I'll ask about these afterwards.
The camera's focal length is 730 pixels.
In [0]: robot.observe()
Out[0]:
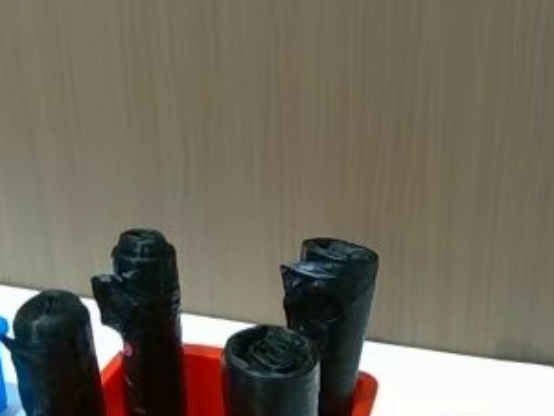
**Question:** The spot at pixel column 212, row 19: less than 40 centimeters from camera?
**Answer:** No

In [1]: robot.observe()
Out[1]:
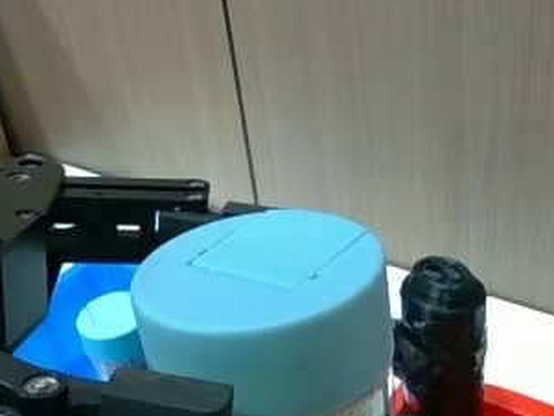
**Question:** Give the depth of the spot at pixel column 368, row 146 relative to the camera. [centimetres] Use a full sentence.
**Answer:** The estimated depth of the spot at pixel column 368, row 146 from the camera is 58.1 centimeters.

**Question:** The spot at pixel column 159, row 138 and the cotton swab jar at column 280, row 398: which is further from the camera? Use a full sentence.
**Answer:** Depth comparison of the spot at pixel column 159, row 138 and the cotton swab jar at column 280, row 398: the farther is the spot at pixel column 159, row 138.

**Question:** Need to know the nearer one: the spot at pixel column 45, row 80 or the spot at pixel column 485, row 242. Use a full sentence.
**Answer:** Between the spot at pixel column 45, row 80 and the spot at pixel column 485, row 242, the one more in the foreground is the spot at pixel column 485, row 242.

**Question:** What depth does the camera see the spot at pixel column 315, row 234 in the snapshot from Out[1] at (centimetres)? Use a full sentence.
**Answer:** Measured from the camera, the spot at pixel column 315, row 234 in the snapshot from Out[1] is 13.2 centimeters away.

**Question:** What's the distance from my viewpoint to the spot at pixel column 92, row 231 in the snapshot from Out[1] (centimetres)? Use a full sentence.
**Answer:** The estimated depth of the spot at pixel column 92, row 231 in the snapshot from Out[1] from the camera is 18.3 centimeters.

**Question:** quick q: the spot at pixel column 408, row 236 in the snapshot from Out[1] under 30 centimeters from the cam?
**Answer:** No

